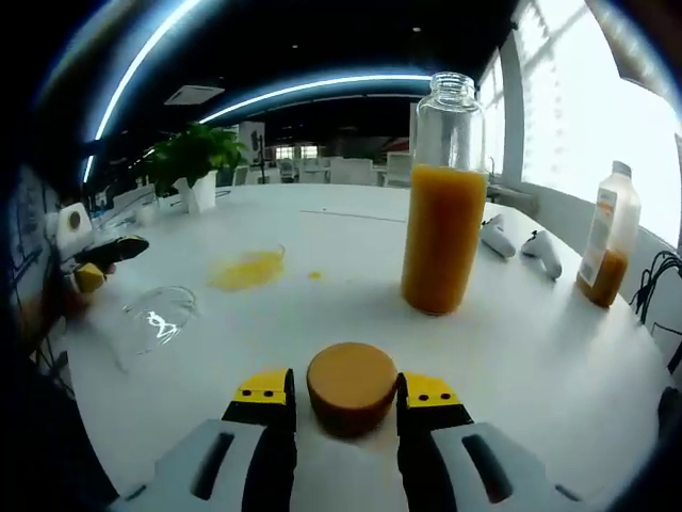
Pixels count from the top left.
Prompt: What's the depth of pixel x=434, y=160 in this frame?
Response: 14.2 cm

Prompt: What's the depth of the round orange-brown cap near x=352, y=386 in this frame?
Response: 8.8 cm

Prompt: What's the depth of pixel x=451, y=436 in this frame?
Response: 5.1 cm

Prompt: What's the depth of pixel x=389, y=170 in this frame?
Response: 265.8 cm

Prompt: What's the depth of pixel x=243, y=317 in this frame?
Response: 17.7 cm

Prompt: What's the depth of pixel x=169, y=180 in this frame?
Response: 50.6 cm

